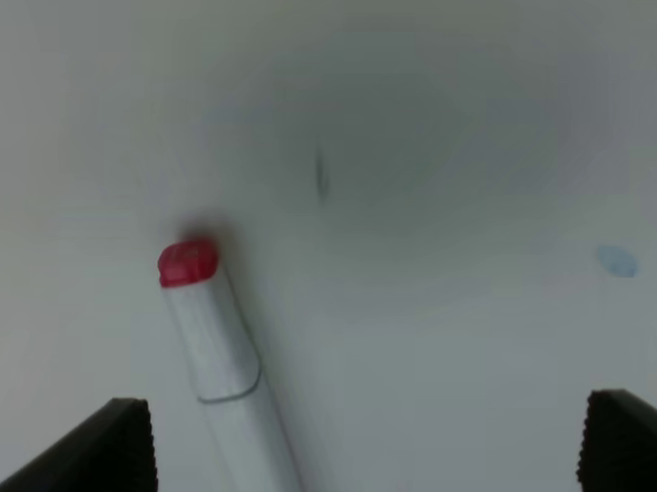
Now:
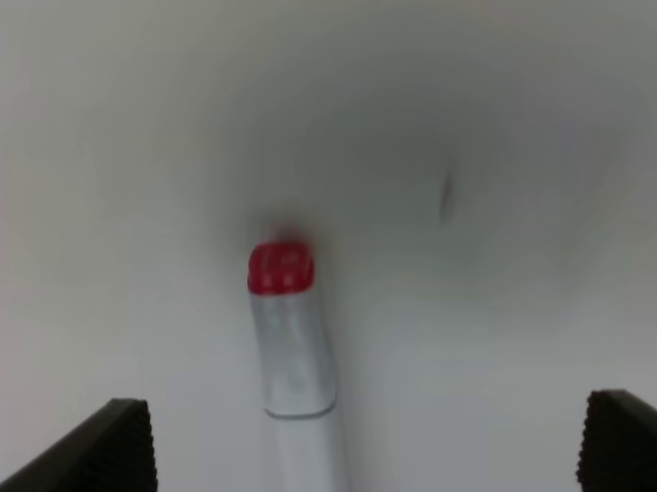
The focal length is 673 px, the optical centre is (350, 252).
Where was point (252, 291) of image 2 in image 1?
[159, 286]
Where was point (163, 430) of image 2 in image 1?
hidden
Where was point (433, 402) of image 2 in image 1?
[356, 374]
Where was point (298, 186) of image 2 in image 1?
[193, 189]
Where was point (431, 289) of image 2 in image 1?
[330, 268]
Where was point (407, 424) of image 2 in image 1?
[337, 398]
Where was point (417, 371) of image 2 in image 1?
[334, 346]
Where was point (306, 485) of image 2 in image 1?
[246, 463]
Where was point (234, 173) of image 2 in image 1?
[134, 184]
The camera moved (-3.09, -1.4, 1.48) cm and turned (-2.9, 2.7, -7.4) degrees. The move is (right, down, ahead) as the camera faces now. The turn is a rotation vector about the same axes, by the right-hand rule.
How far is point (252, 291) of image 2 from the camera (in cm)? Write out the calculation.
In image 1: (159, 286)
Lens distortion: small
Without the rotation = (159, 286) rotated by (2.9, -2.7, 7.4) degrees = (124, 225)
Shift in x = 124 - 252 = -128 px
Pixels from centre = 124 - 350 = -226 px
Depth = (focal length * move right - pixels from centre * move ahead) / shift = (673 * (-3.09) - (-226) * 1.48) / (-128) = (-2079.57 - (-334.48)) / (-128) = -1745.09 / (-128) = 13.6 cm
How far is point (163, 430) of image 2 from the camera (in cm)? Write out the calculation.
In image 1: hidden, so can't triangulate
Depth by eye ~ 17.6 cm
